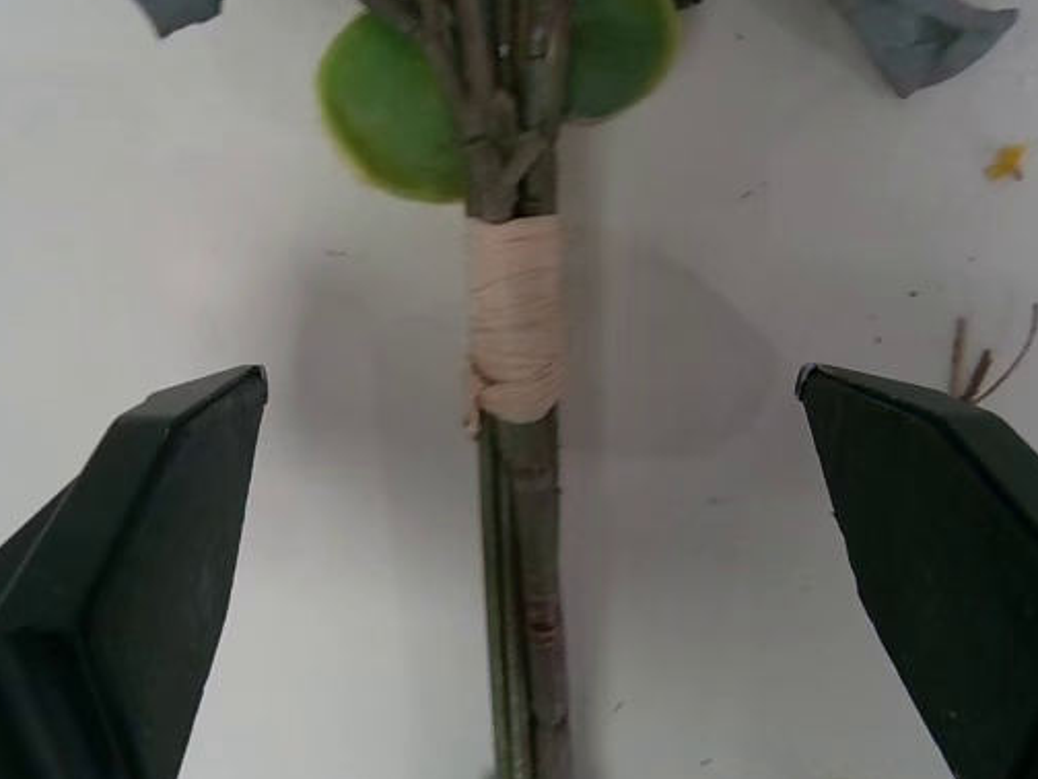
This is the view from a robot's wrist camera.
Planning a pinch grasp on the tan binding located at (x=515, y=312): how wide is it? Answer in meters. Around 0.013m, I'd say.
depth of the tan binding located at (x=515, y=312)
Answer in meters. 0.106m.
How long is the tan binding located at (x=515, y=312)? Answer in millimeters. Somewhere around 27mm.
